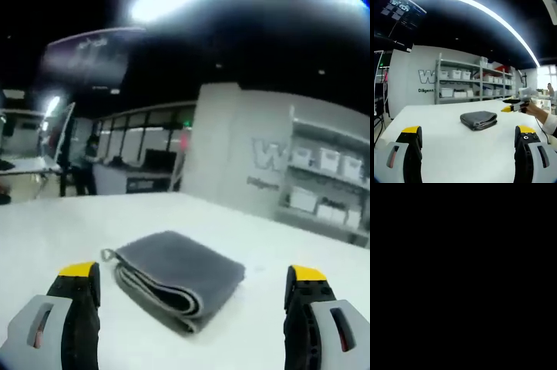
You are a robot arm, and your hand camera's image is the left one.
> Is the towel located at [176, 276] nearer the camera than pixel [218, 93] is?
Yes
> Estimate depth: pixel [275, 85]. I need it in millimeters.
2080
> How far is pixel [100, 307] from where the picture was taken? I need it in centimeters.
16.0
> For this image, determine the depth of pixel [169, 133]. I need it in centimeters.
382.6
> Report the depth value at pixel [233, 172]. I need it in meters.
2.541
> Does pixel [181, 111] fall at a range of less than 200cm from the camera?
No
